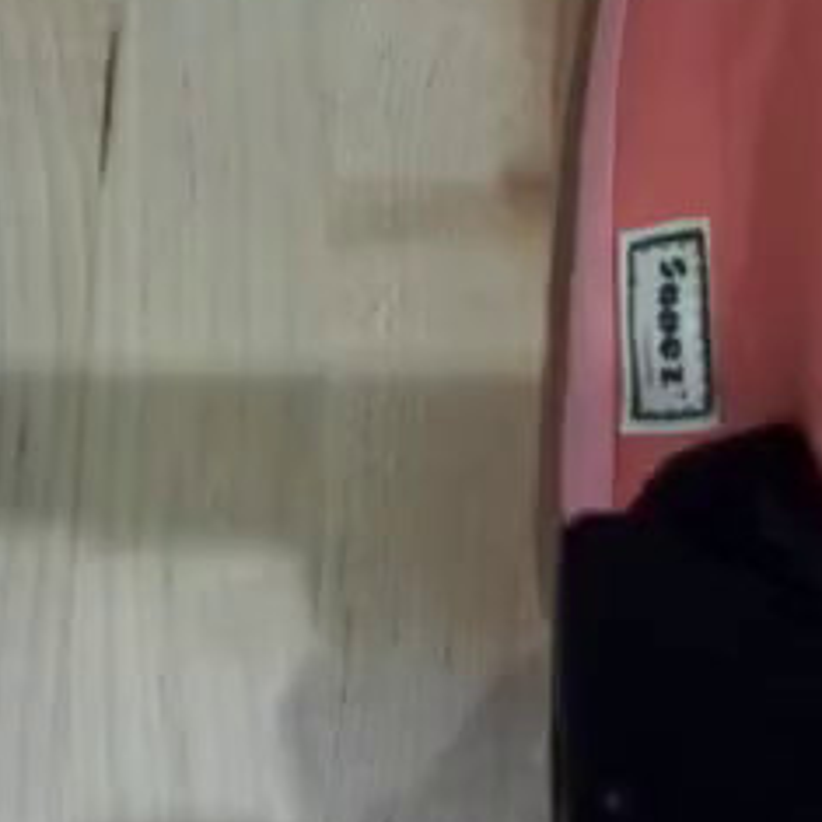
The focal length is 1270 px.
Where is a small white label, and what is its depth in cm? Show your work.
Pixel: (669, 404)
Opposite edges: (666, 225), (671, 432)
Apparent size = sqrt((671 - 666)^2 + (432 - 225)^2) = 207 px
Physical size: about 3.4 cm
Distance from the camera = focal length * physical size / apparent size = 1270 * 3.4 / 207 = 20.9 cm
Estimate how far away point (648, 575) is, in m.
0.160
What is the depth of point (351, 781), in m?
0.245
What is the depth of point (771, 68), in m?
0.198
